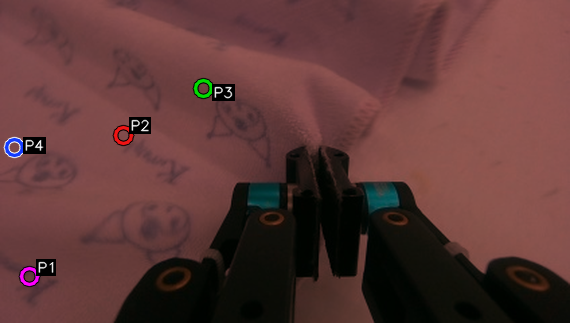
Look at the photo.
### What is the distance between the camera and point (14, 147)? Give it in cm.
11.1 cm

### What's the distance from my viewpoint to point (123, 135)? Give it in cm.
12.4 cm

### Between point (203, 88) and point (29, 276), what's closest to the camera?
point (29, 276)

